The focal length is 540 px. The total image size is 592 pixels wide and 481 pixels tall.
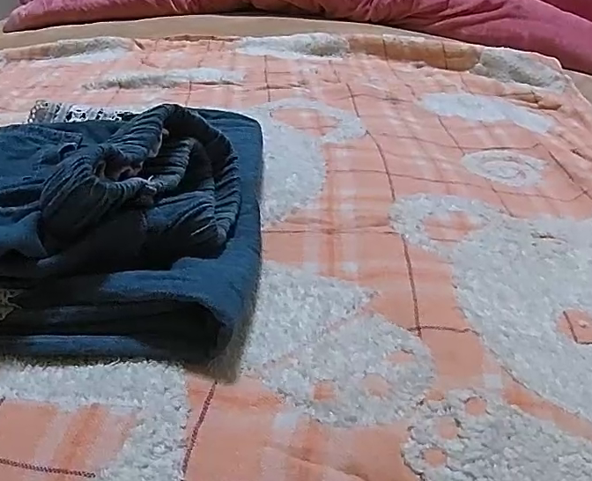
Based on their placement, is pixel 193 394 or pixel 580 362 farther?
pixel 580 362

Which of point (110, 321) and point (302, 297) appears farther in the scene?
point (302, 297)

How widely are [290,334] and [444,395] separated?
66 mm

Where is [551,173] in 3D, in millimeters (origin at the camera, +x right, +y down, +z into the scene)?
(197, -58, 382)

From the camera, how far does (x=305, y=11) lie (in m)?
1.030

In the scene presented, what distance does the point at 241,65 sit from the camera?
0.591m

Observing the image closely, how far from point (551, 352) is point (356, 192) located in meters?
0.159

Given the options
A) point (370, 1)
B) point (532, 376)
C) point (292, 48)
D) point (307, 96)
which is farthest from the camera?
point (370, 1)

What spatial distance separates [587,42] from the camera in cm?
82.8

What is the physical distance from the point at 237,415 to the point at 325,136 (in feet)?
0.900

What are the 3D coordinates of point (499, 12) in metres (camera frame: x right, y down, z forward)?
(0.389, -0.430, 0.896)

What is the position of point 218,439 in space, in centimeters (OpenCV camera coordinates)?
(-2.4, 6.4, 16.6)

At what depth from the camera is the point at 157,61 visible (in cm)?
63.0

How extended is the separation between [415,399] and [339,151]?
23.4 cm

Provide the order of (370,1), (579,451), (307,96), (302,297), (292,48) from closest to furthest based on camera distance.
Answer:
(579,451)
(302,297)
(307,96)
(292,48)
(370,1)

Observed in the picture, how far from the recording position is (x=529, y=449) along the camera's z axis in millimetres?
163

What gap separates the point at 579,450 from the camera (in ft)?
0.532

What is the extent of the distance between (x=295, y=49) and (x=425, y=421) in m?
0.572

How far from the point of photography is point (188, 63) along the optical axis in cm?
61.3

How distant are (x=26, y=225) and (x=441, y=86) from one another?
0.470 metres

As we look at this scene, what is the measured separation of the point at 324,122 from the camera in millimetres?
437

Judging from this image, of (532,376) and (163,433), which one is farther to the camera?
(532,376)

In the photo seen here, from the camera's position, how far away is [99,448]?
15.9cm
